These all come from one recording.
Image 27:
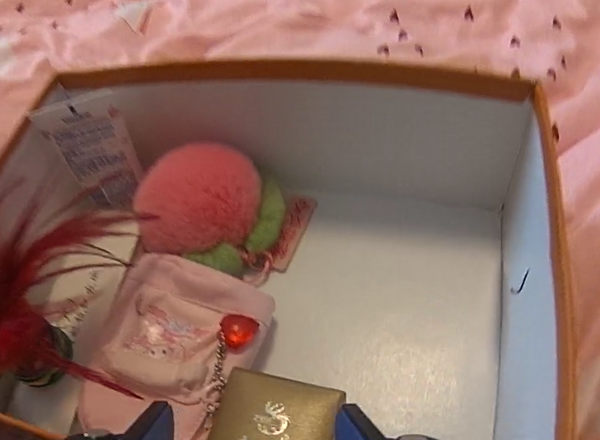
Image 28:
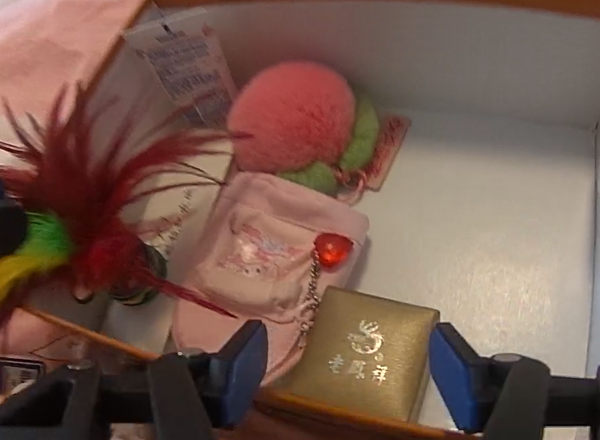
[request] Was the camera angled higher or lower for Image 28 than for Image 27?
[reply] Lower.
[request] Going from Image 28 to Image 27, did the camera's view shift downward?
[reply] No.
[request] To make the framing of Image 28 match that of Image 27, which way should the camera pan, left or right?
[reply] Right.
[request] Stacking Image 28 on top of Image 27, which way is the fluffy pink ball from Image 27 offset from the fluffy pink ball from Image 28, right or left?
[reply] Left.
